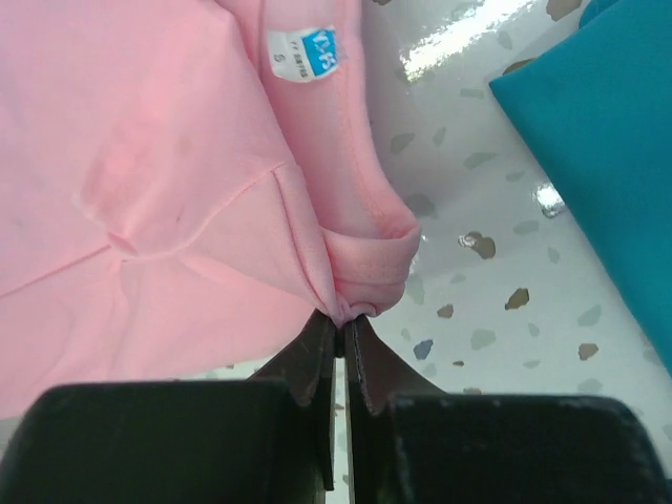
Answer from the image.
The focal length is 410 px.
Query: Measure how far the pink cloth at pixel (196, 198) is from the gripper's fingertips. Report lengths in centimetres. Format: JSON
Result: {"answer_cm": 7.4}
